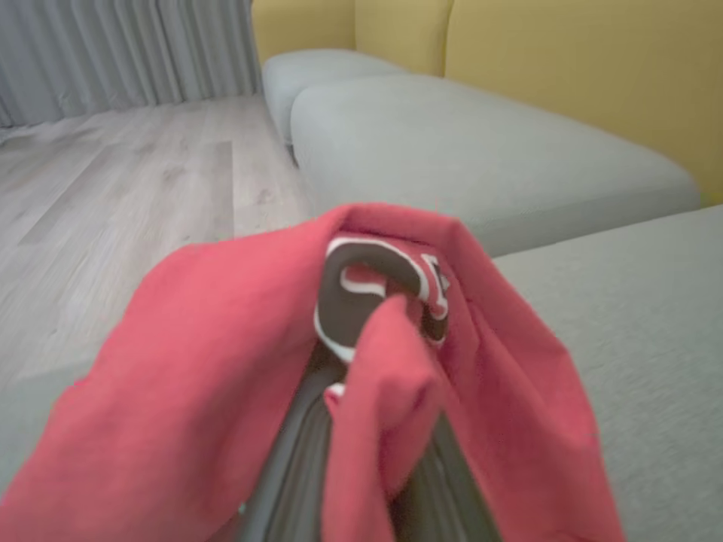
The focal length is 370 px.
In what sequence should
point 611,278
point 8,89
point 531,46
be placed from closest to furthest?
point 611,278
point 531,46
point 8,89

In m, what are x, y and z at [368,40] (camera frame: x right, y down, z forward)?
(0.040, -1.269, 2.060)

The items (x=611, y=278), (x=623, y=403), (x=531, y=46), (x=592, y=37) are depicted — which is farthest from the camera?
(x=531, y=46)

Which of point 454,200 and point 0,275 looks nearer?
point 454,200

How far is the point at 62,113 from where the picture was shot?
8.962 feet

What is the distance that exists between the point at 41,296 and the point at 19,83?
2642 millimetres

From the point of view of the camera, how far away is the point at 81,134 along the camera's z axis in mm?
2303

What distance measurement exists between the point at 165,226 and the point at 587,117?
1255 millimetres

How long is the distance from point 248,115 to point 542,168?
2276mm

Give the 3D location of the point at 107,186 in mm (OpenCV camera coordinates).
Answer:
(-1087, -363, 1573)

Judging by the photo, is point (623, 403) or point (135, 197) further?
point (135, 197)

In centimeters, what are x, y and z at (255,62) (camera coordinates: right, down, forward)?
(-83.5, -165.2, 295.8)

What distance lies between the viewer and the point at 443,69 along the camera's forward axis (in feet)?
4.71

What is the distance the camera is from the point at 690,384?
22.0cm

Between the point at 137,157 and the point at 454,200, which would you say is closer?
the point at 454,200

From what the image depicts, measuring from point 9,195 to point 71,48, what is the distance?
170.1cm

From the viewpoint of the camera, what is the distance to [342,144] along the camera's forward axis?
783 mm

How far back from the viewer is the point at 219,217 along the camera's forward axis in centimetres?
127.7

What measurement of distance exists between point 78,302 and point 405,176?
2.916 ft

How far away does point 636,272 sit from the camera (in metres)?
0.32

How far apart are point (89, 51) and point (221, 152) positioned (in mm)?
1769

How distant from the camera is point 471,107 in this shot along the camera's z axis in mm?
869

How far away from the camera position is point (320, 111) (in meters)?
1.01
